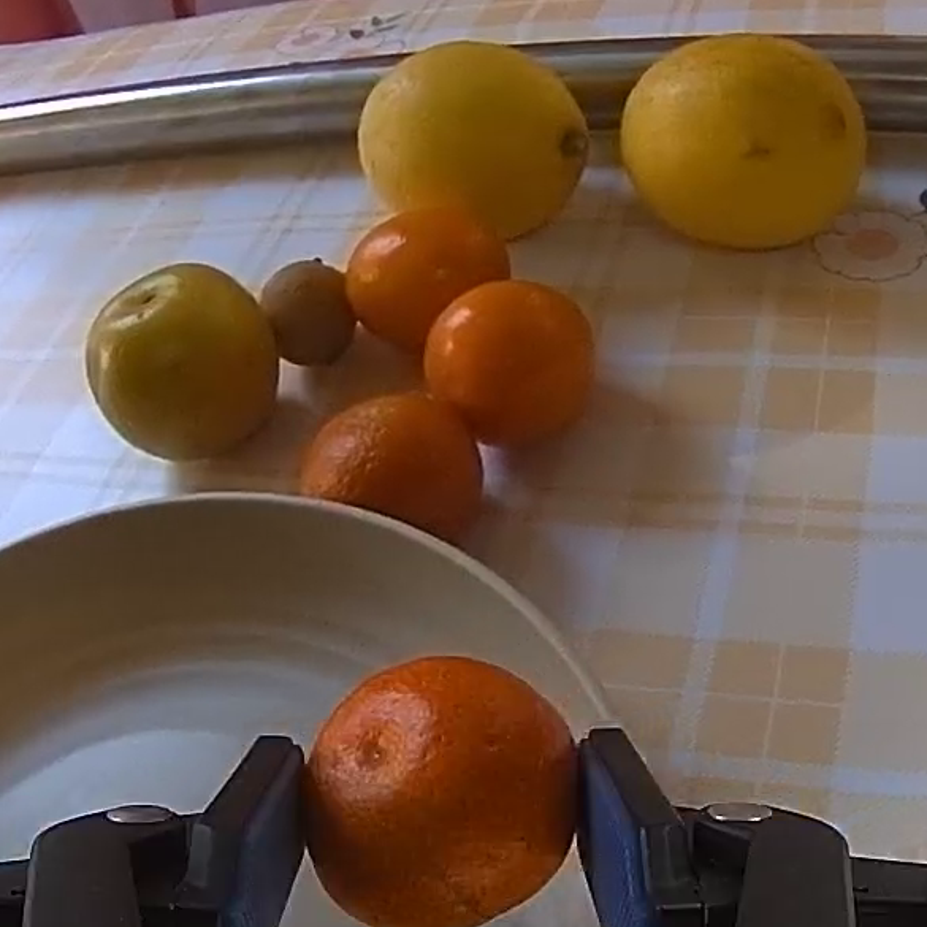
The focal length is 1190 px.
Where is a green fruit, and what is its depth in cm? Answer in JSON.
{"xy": [181, 344], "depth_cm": 26.4}
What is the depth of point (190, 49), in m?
0.49
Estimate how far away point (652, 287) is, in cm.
29.3
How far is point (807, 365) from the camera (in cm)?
26.1
